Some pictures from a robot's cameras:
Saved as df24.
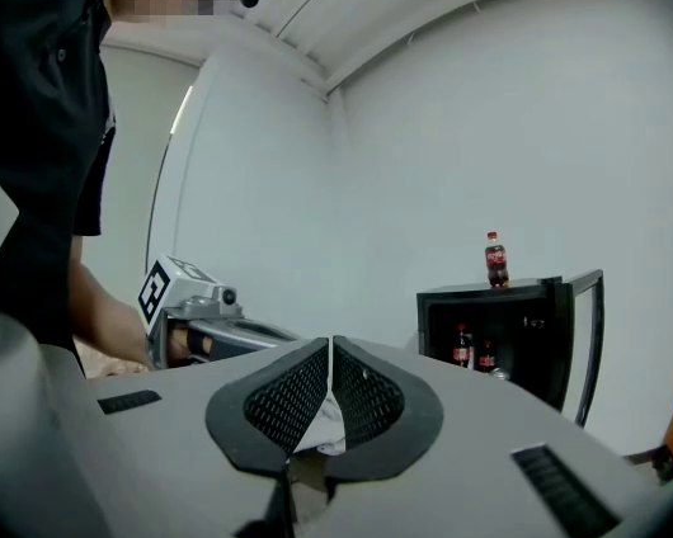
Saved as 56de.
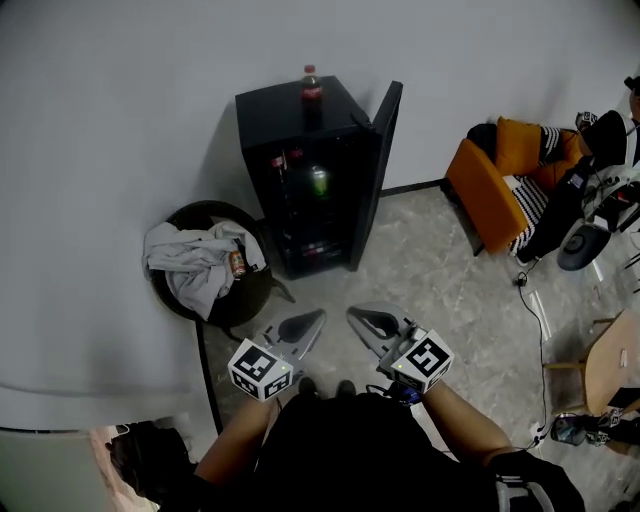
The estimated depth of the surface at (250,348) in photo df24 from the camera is 14 centimetres.
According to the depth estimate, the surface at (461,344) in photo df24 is 60 centimetres from the camera.
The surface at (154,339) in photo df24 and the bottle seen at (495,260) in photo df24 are 72 centimetres apart.
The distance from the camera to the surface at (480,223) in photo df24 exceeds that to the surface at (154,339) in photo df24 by 59 centimetres.
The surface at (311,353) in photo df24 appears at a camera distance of 9 centimetres.
